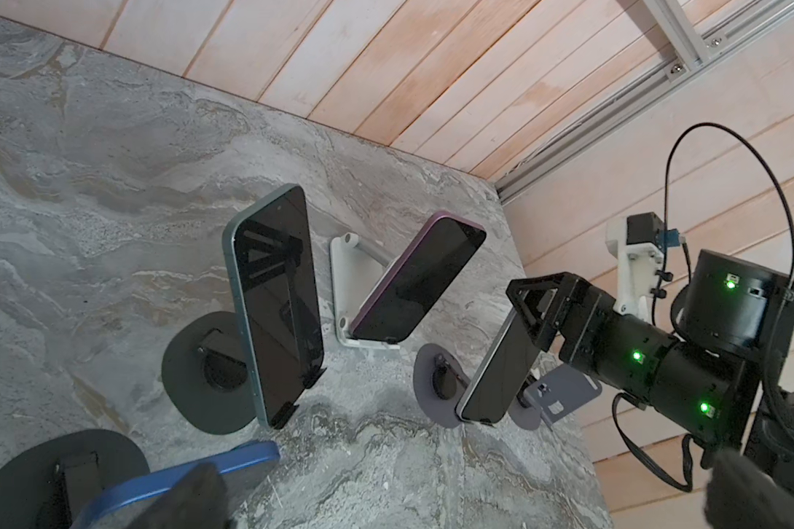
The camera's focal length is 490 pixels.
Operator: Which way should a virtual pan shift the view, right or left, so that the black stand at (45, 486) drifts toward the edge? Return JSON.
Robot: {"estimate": "right"}
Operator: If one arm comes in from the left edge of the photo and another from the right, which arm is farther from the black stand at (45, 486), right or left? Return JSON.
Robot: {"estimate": "right"}
